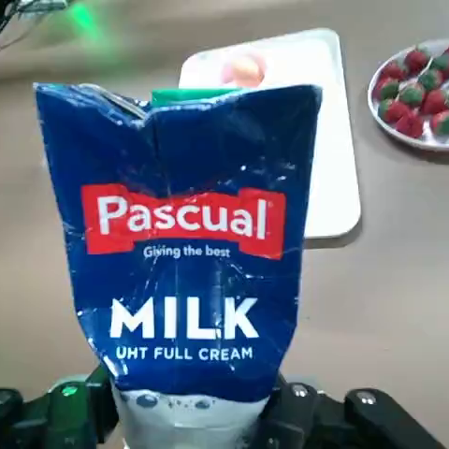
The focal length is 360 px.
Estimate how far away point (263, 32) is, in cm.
64.0
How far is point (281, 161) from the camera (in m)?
0.077
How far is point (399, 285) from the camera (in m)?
0.388
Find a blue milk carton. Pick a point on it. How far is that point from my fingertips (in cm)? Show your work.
Where the fingertips would meet: pixel (193, 352), depth ≈ 15.6 cm
Blue milk carton: pixel (190, 242), depth ≈ 8.1 cm
Ahead = object depth − fingertip depth = 8.1 − 15.6 = -7.5 cm
Right of the fingertips ≈ 0.3 cm
Down from the fingertips ≈ -5.1 cm
Straight-line distance = √(ahead² + right² + down²) = √((-7.5)² + 0.3² + (-5.1)²) = 9.1 cm
